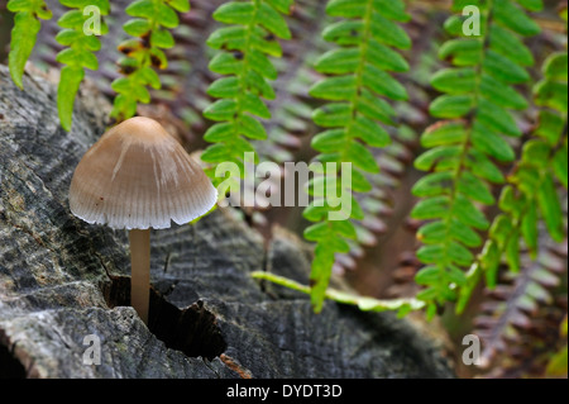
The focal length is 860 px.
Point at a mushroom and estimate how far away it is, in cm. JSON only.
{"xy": [140, 190], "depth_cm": 19.8}
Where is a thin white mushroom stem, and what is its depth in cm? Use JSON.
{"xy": [140, 271], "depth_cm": 20.7}
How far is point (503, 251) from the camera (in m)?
0.26
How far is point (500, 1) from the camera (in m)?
0.23
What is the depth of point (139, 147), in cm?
19.9
